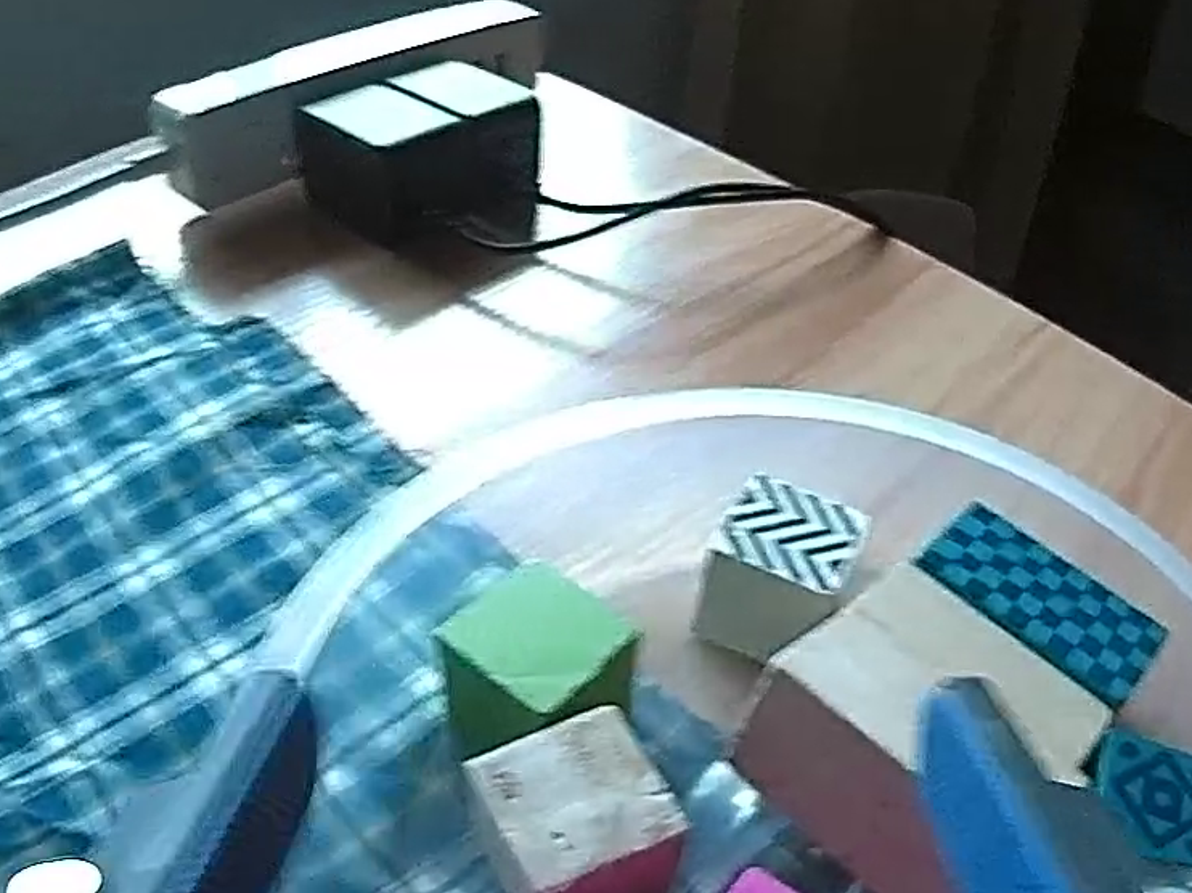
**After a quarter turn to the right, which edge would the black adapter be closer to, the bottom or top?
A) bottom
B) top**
B

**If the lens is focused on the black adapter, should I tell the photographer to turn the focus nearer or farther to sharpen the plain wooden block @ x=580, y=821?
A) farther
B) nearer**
B

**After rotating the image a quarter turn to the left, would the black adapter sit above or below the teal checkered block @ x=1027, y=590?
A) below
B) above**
A

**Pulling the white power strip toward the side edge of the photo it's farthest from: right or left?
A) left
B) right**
B

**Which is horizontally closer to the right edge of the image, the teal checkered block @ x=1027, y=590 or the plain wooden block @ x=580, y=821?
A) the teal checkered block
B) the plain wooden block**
A

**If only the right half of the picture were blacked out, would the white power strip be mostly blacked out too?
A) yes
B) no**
B

